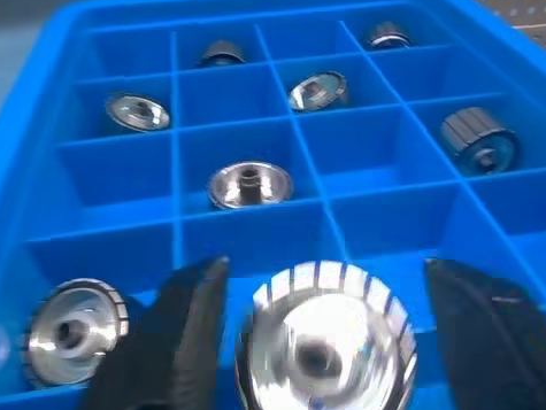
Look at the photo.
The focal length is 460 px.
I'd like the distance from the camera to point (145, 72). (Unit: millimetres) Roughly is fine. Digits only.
274

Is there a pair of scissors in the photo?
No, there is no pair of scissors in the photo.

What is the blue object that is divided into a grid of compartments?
It is a tray with dividers.

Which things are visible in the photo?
The photo shows a blue compartmented tray, several shiny ridged metal parts, and two dark gripper fingers.

